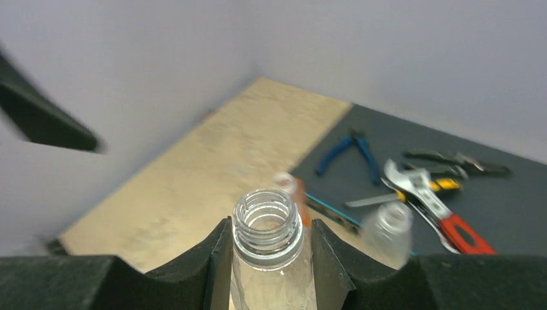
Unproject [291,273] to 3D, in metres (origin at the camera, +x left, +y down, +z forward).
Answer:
(-0.006, 0.051, 0.124)

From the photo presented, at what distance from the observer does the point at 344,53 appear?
2.249 feet

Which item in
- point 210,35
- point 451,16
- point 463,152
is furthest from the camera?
point 210,35

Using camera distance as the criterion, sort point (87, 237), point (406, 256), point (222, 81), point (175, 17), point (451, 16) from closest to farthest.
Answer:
point (406, 256) → point (451, 16) → point (87, 237) → point (175, 17) → point (222, 81)

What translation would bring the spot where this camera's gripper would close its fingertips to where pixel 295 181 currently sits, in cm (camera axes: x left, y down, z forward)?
(-2.7, -0.2, 26.1)

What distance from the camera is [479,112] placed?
565 millimetres

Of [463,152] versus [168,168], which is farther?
[168,168]

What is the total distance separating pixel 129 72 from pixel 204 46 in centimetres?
21.3

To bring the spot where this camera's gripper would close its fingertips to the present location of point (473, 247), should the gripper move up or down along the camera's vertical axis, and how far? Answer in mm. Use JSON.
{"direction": "down", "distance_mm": 93}

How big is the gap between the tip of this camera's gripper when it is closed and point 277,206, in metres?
0.022

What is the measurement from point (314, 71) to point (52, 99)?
0.607 m

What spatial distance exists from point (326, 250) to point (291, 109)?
717 mm

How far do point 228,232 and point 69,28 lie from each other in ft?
2.036

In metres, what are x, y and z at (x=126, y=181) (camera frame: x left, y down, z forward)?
(0.394, 0.061, 0.720)

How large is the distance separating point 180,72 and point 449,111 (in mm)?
652

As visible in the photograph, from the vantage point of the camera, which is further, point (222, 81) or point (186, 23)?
point (222, 81)

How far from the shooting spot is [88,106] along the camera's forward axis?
1.956 ft

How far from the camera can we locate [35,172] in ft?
1.857

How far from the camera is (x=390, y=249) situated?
318mm

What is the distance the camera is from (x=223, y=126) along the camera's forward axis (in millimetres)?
788

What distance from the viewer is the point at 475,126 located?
0.590 m

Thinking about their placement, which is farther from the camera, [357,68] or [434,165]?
[357,68]

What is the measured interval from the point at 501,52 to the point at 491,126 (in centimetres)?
15.6

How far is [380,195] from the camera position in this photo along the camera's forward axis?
505 millimetres

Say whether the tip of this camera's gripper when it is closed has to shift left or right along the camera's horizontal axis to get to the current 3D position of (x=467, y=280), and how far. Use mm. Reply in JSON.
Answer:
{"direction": "right", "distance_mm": 24}

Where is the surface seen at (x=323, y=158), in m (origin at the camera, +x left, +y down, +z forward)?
(-0.091, 0.001, 0.566)

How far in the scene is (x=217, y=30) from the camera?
0.768m
